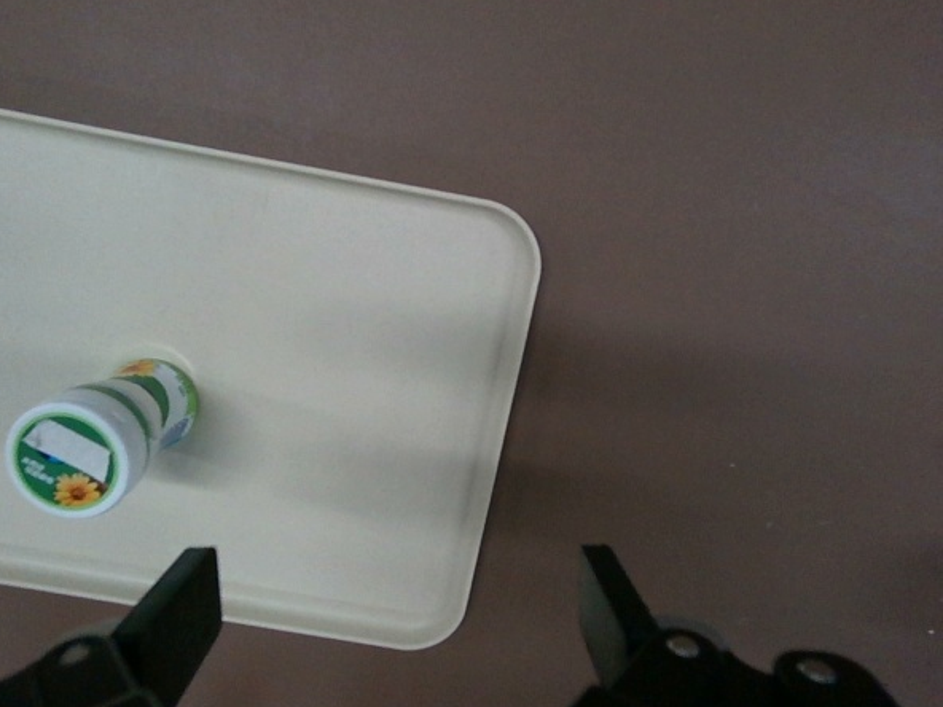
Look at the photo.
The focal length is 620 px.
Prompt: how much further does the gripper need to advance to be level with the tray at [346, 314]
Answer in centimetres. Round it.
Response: 19 cm

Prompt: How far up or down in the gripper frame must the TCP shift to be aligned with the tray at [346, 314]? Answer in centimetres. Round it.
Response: Up by 4 cm

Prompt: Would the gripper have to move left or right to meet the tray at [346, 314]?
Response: Left

